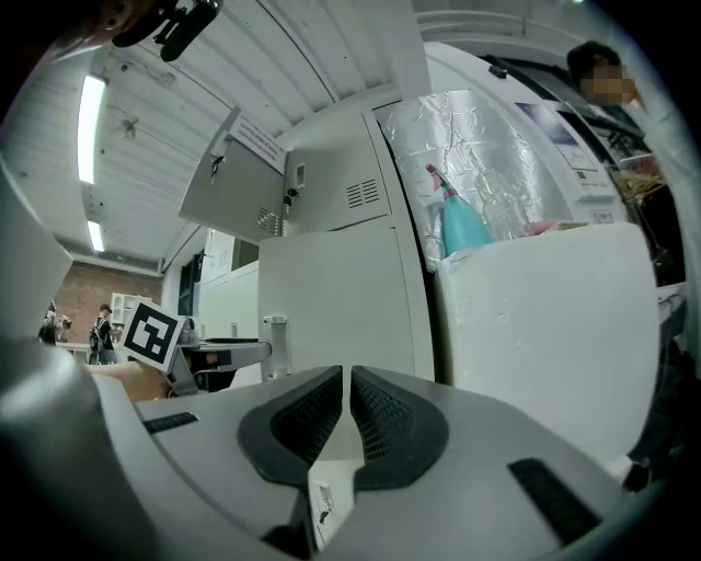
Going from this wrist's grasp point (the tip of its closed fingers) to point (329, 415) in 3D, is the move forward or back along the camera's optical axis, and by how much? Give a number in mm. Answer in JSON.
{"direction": "back", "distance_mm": 21}

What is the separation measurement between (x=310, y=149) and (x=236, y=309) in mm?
573

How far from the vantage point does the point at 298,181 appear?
0.434 metres

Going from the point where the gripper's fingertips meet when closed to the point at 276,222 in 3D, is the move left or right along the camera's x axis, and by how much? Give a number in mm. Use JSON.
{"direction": "left", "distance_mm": 186}

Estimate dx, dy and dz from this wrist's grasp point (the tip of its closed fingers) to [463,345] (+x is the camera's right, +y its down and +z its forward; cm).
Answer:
(16.1, 2.8, 7.7)

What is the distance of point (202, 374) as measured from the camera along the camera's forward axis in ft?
0.537

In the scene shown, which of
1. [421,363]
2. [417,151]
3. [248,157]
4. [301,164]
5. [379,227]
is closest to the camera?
[421,363]

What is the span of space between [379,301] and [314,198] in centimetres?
30.6

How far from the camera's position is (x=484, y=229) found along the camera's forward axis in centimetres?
23.1

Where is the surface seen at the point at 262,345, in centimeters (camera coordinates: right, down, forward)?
(-12.2, 9.0, 21.9)

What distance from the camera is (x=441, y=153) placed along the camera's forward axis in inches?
13.80

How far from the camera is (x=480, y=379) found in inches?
6.46

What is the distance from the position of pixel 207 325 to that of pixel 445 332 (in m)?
0.817

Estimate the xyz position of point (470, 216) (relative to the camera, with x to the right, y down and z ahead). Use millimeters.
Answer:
(223, -121, 246)

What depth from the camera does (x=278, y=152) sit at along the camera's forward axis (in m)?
0.459

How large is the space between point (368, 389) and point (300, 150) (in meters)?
0.667

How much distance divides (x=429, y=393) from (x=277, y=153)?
68.1cm

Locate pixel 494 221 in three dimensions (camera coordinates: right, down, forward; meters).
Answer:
(0.272, -0.114, 0.234)

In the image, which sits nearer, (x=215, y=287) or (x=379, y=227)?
(x=379, y=227)

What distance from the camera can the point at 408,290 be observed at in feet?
0.899

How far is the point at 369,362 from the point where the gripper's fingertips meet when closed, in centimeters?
17.9

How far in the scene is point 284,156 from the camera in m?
0.483

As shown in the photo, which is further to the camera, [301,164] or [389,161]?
[301,164]

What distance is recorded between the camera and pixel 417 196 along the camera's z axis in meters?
0.368

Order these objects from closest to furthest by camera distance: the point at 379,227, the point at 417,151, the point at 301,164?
the point at 379,227
the point at 417,151
the point at 301,164

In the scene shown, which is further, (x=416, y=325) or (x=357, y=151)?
(x=357, y=151)

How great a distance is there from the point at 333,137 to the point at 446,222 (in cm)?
42.9
